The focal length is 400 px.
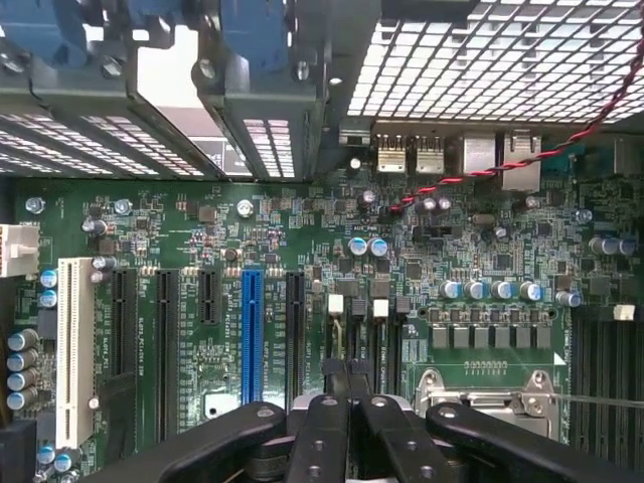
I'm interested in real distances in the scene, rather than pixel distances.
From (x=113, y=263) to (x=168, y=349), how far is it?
0.161ft

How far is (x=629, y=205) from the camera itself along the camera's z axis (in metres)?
0.202

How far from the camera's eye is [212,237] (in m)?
0.193

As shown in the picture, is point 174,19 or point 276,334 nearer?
point 174,19

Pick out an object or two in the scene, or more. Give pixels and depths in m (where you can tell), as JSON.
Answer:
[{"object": "CPU socket", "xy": [491, 401], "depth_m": 0.194}, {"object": "red-black cable", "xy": [523, 160]}]

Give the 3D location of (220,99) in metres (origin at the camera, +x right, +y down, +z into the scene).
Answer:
(-0.022, -0.032, 0.087)

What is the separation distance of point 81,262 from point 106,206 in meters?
0.030

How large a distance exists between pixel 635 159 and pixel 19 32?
0.224 m

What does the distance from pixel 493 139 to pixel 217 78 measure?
0.427 feet

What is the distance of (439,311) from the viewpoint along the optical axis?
0.197 meters

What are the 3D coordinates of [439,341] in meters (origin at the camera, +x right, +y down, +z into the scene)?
(0.057, 0.046, 0.190)

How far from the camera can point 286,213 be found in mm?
194

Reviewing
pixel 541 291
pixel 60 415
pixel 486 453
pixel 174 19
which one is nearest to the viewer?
pixel 174 19

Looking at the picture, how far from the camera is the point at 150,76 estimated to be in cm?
8.7

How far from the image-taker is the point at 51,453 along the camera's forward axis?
182mm

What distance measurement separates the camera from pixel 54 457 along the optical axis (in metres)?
0.184

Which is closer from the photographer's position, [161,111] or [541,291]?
[161,111]

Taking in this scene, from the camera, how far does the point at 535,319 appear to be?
198mm
